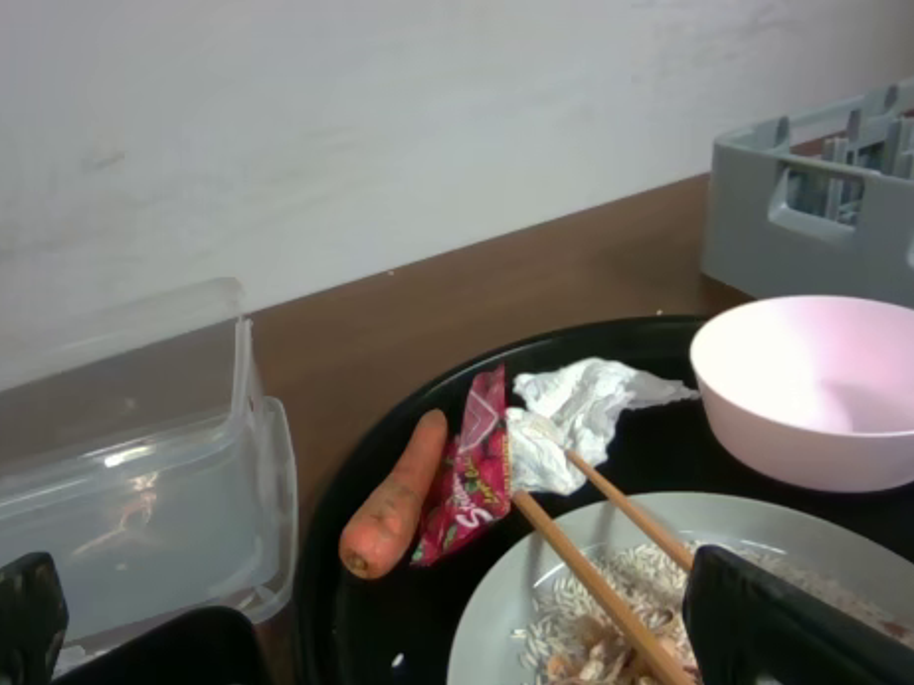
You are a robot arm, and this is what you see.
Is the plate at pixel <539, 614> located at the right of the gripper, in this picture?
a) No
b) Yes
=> b
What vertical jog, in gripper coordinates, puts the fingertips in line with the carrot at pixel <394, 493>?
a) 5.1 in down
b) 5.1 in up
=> a
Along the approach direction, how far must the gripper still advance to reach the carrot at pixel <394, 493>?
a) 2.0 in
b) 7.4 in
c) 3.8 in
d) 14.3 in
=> b
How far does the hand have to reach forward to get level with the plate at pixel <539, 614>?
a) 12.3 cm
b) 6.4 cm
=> a
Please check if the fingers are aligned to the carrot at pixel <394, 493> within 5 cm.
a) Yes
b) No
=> b
